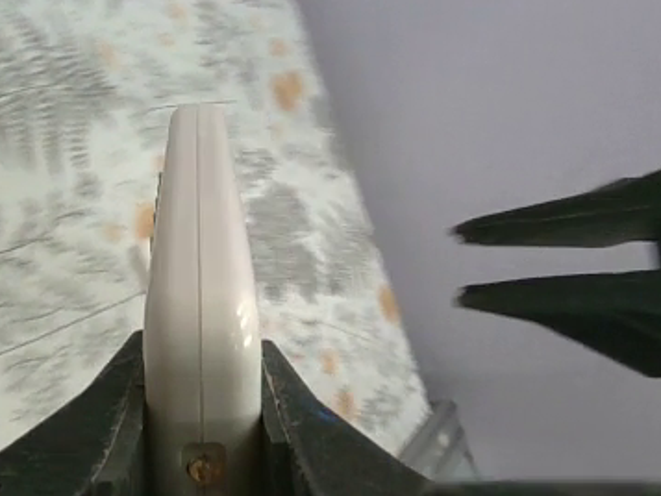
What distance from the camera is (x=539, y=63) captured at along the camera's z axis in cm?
75.2

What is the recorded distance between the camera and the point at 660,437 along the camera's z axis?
2.531ft

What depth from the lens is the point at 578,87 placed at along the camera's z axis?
744 mm

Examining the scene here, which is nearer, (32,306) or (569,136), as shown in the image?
(32,306)

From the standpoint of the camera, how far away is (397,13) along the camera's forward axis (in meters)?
0.790

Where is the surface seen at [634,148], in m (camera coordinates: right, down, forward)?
(0.281, -0.093, 0.735)

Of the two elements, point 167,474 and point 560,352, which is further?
point 560,352

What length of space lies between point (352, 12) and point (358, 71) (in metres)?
0.064

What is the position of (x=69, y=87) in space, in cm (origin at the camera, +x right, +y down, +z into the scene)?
(-14.9, -9.2, 40.1)

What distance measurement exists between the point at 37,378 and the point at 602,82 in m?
0.609

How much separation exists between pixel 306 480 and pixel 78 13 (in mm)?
420

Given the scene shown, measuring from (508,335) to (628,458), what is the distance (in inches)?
6.57

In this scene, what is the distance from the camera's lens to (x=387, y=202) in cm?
81.7

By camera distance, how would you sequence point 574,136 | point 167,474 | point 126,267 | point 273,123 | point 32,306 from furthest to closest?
point 574,136
point 273,123
point 126,267
point 32,306
point 167,474

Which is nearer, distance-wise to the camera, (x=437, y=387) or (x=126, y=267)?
(x=126, y=267)

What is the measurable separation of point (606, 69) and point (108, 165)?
20.30 inches

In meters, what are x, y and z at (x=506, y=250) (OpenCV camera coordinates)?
(0.178, 0.003, 0.787)

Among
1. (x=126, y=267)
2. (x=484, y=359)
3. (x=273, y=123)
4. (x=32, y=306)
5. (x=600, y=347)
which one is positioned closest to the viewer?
(x=600, y=347)

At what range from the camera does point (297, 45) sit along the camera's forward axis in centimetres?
75.1

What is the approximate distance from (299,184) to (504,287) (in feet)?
1.478

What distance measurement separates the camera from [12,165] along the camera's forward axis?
34.2 centimetres

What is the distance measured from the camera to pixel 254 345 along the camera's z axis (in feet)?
0.342

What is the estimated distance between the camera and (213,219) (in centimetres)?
12.4
